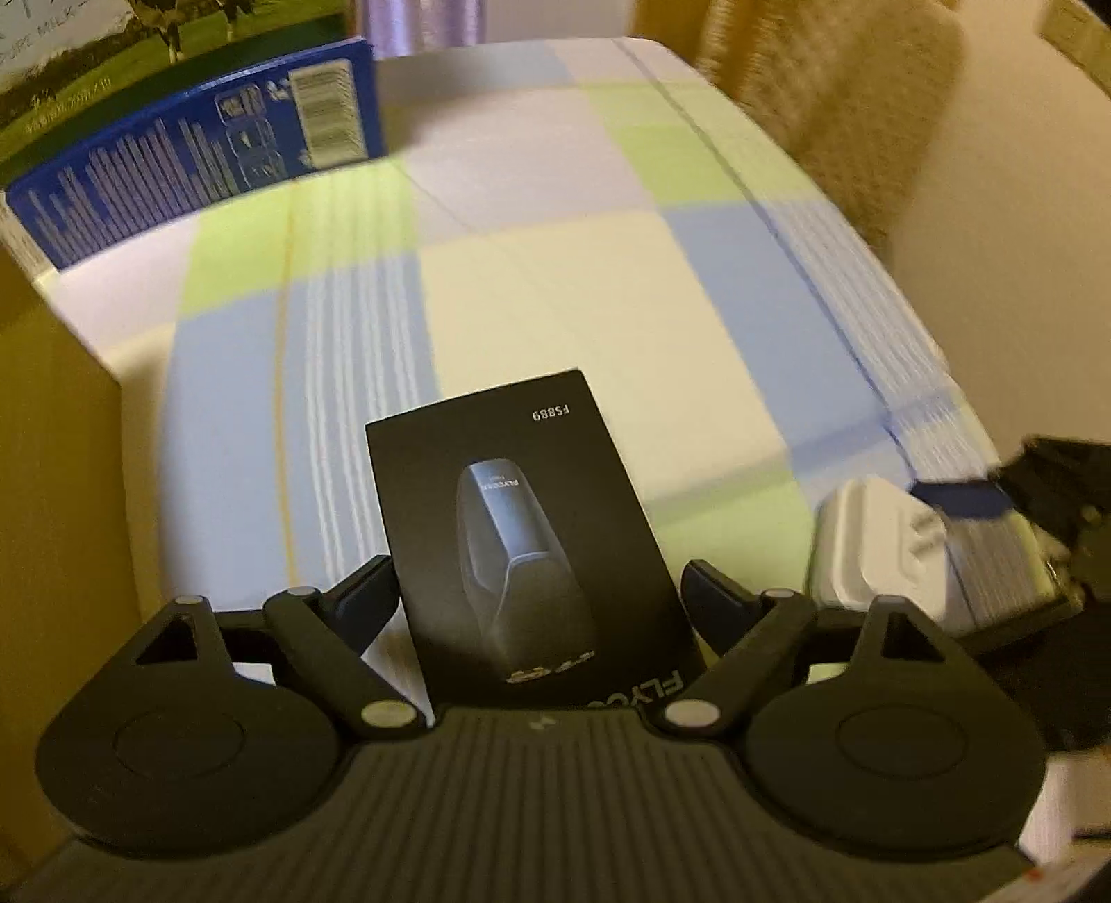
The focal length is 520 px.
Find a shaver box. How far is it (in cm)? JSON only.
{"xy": [538, 590], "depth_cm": 13.1}
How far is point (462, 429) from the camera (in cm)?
15.4
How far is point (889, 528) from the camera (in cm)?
17.1
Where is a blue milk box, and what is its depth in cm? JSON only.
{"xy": [295, 114], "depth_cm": 24.0}
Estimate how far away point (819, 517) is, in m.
0.209
